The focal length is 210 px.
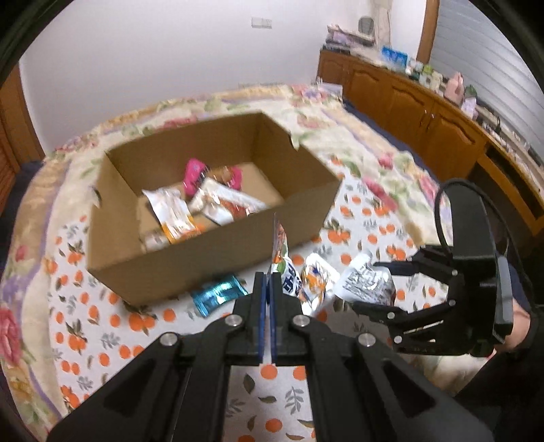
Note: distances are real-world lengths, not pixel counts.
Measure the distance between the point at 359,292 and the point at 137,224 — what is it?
1.175 ft

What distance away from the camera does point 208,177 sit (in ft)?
1.213

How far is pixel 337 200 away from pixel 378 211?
3.74 inches

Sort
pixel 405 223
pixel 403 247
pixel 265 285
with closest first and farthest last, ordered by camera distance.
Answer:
pixel 265 285
pixel 403 247
pixel 405 223

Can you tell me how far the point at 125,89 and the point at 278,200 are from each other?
1.588 metres

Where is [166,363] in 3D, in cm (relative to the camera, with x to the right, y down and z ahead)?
(-3.5, 4.6, 5.3)

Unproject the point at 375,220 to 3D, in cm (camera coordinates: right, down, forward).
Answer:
(21.2, -1.0, 38.3)

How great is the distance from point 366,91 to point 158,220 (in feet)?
5.368

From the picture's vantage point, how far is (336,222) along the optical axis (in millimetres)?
372

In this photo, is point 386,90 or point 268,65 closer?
point 386,90

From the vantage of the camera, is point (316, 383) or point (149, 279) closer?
point (316, 383)

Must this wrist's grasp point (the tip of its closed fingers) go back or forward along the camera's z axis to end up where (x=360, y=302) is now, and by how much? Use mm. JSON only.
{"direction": "forward", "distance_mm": 62}

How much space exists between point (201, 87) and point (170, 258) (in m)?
1.674

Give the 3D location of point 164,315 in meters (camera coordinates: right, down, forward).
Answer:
(-0.145, 0.123, 0.242)

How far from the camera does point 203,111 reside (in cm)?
70.2

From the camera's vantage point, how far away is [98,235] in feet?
0.598

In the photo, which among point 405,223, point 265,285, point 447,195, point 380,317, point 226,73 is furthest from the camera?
point 226,73

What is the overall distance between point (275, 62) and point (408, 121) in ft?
3.871

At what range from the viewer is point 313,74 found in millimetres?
1591

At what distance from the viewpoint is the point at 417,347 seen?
0.119 metres

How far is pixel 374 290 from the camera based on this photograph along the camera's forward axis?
19.6cm

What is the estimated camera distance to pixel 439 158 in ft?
2.995

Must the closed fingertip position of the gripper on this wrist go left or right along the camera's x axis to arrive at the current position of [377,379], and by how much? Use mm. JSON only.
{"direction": "right", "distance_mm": 34}

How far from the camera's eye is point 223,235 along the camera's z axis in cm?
20.5

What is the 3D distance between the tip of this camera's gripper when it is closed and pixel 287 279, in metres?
0.020

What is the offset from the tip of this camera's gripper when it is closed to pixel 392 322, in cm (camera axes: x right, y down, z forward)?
(11.1, 5.3, 2.0)
